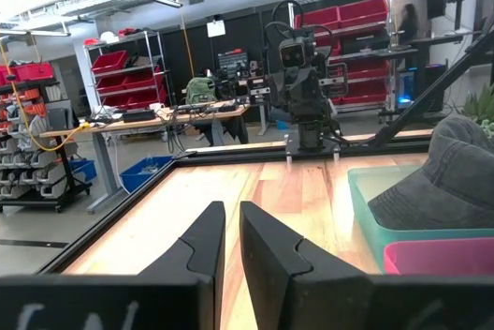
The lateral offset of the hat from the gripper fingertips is 26 centimeters right.
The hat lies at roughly 34 centimeters from the camera.
